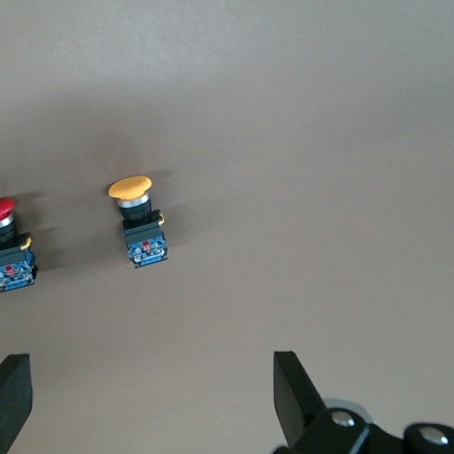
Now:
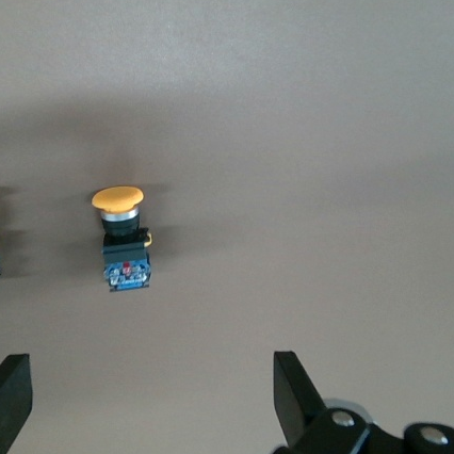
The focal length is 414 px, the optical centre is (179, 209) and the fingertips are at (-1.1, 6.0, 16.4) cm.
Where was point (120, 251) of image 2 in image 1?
[139, 232]
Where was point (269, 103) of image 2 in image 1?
[247, 86]
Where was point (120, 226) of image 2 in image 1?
[136, 210]
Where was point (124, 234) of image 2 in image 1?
[140, 217]
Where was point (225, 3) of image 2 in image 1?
[196, 6]
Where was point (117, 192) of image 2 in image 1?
[129, 182]
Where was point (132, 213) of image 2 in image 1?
[144, 198]
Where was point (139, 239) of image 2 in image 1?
[153, 219]
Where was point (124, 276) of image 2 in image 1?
[145, 253]
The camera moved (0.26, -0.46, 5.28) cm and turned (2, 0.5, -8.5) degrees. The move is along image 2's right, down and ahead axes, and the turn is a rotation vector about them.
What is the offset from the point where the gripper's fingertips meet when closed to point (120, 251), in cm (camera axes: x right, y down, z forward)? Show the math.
Match in image 1: (139, 232)
Lens distortion: small
Corrected for the turn = (139, 232) rotated by (-2, -0.5, 8.5) degrees = (131, 240)
Parallax in x = 131 - 120 = 11 px
Pixels from centre = 131 - 179 = -48 px
Depth = (focal length * move right - pixels from centre * move ahead) / parallax = (414 * 0.26 - (-48) * 5.28) / 11 = (107.64 - (-253.44)) / 11 = 361.08 / 11 = 32.8 cm
Right of the camera = (x - centre x) * depth / focal length = (120 - 179) * 32.8 / 414 = -4.7 cm
Down from the camera = (y - centre y) * depth / focal length = (251 - 209) * 32.8 / 414 = 3.3 cm
Offset = (right, down, depth) - fingertips = (-4.7, 3.3, 32.8) - (-1.1, 6.0, 16.4) = (-3.6, -2.7, 16.4) cm
Would the fingertips close on that exact spot? no
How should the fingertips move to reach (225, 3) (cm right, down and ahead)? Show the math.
Match in image 1: (196, 6)
Lens distortion: small
Corrected for the turn = (196, 6) rotated by (-2, -0.5, 8.5) degrees = (220, 28)
Parallax in y = 28 - 3 = 25 px
Pixels from centre = 28 - 209 = -181 px
Depth = (focal length * move down - pixels from centre * move ahead) / parallax = (414 * (-0.46) - (-181) * 5.28) / 25 = (-190.44 - (-955.68)) / 25 = 765.24 / 25 = 30.6 cm
Right of the camera ≈ 3.4 cm
Down from the camera ≈ -15.4 cm
Offset = (right, down, depth) - fingertips = (3.4, -15.4, 30.6) - (-1.1, 6.0, 16.4) = (4.5, -21.4, 14.2) cm
Would the fingertips close on that exact spot? no
